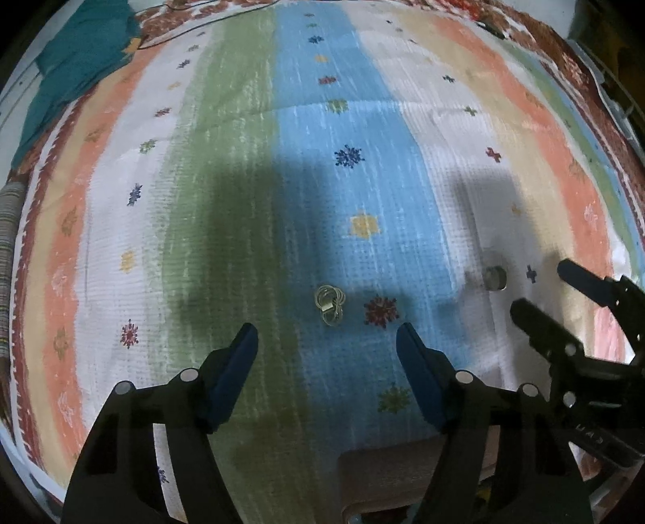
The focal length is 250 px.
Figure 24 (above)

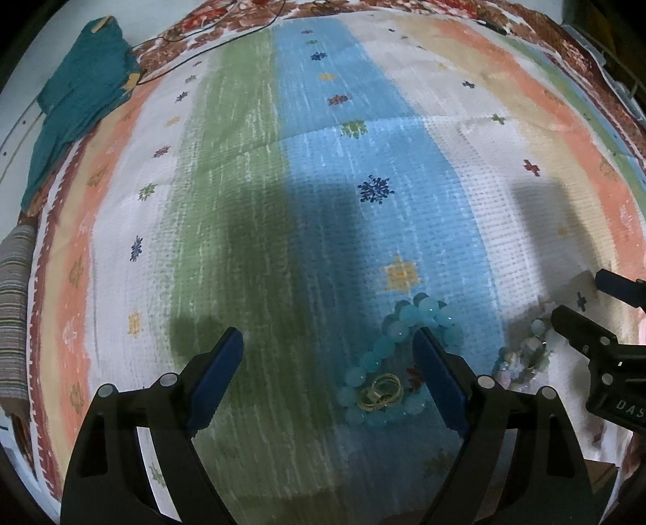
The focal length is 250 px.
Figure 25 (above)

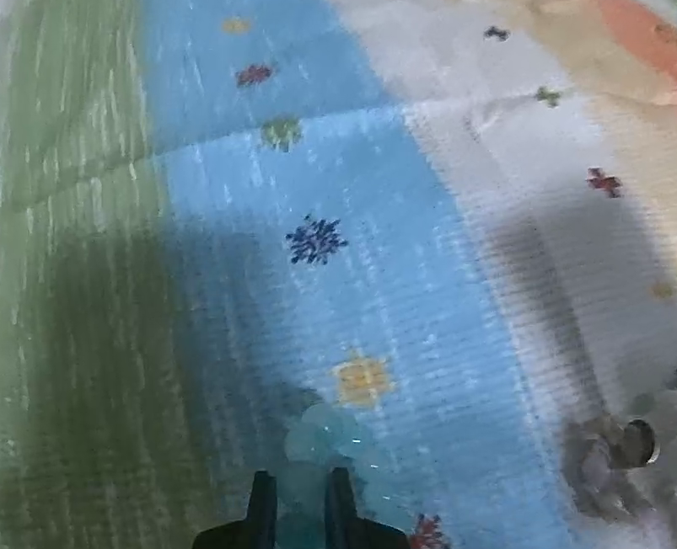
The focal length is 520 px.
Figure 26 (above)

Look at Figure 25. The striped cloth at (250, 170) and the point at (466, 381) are 18.3 cm apart.
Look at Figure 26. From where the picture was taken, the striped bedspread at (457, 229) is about 20.7 cm away.
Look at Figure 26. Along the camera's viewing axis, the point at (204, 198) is 21.1 cm out.
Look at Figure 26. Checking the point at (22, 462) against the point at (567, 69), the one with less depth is the point at (22, 462).
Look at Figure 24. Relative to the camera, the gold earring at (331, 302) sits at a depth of 15.1 cm.
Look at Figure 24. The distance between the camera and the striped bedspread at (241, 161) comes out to 17.5 cm.
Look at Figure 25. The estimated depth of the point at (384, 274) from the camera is 13.6 cm.
